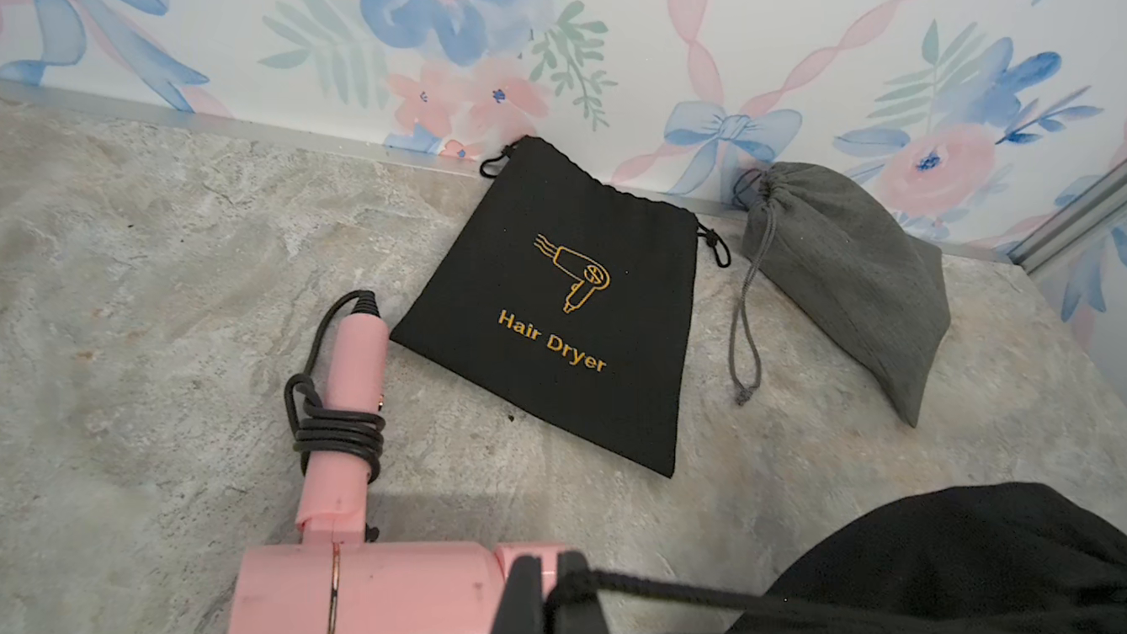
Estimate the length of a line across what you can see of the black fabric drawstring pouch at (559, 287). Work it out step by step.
Physical size ≈ 20.2 cm
Edges: (458, 238), (685, 349)
Size in pixels = sqrt((685 - 458)^2 + (349 - 238)^2) = 253 px
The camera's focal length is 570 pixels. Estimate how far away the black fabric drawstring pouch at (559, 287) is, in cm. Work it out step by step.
Depth = focal length * physical size / size in pixels = 570 * 20.2 / 253 = 45.5 cm
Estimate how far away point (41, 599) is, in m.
0.26
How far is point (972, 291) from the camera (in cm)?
65.4
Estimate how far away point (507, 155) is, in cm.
54.8
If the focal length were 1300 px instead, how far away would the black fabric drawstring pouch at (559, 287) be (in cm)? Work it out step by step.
Depth = focal length * physical size / size in pixels = 1300 * 20.2 / 253 = 103.8 cm
